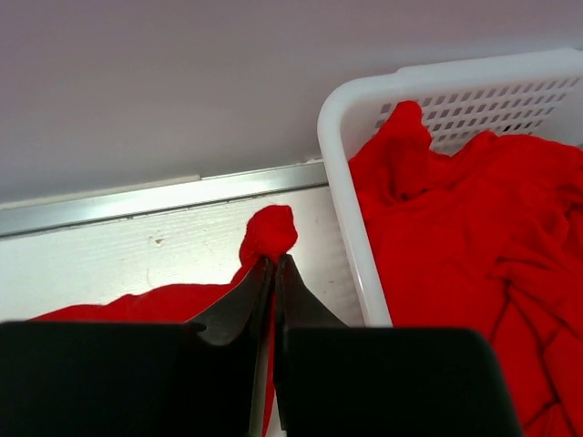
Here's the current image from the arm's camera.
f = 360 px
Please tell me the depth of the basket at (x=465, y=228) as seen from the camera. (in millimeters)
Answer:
about 272 millimeters
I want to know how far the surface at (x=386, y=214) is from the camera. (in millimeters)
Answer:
about 266 millimeters
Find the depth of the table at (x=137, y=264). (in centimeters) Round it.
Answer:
about 28 centimeters
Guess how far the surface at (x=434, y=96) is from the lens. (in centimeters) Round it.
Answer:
about 24 centimeters
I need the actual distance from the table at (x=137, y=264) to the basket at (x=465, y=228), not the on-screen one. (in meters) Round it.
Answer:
about 0.25 meters
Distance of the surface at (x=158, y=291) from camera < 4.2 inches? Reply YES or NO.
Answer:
NO
